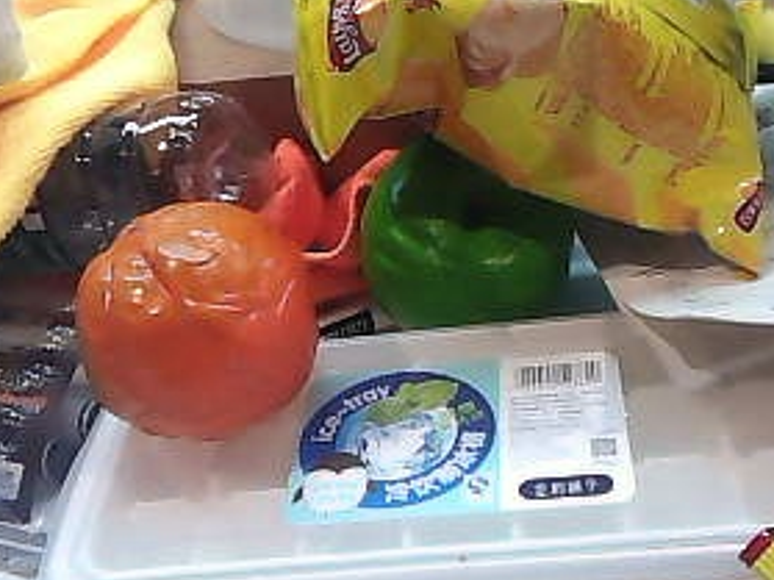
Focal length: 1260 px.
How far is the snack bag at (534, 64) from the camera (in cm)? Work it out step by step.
Physical span ≈ 15.3 cm
Opposite edges: (296, 1), (752, 122)
Span in the image = √((752 − 296)² + (122 − 1)²) = 472 px
Depth = focal length × physical span ÷ span in the image = 1260 × 15.3 ÷ 472 = 40.8 cm
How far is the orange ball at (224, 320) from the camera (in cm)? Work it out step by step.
Physical span ≈ 7.2 cm
Opposite edges: (76, 320), (314, 320)
Span in the image = 314 − 76 = 238 px
Depth = focal length × physical span ÷ span in the image = 1260 × 7.2 ÷ 238 = 38.1 cm
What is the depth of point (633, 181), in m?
0.41
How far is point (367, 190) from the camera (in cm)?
48.1
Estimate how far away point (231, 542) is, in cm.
37.2
